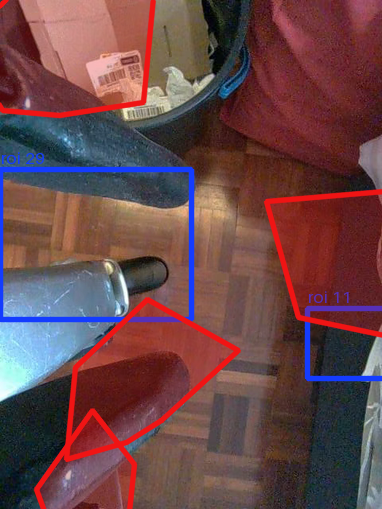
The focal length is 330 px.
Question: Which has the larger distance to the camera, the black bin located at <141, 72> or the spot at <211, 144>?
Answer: spot at <211, 144>

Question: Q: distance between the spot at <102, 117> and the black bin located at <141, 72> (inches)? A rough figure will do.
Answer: 21

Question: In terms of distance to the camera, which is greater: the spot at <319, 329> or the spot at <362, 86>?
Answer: spot at <319, 329>

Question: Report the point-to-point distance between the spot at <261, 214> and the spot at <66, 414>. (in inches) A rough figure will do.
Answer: 25

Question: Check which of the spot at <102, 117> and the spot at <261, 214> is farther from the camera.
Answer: spot at <261, 214>

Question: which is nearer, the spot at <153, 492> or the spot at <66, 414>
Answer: spot at <66, 414>

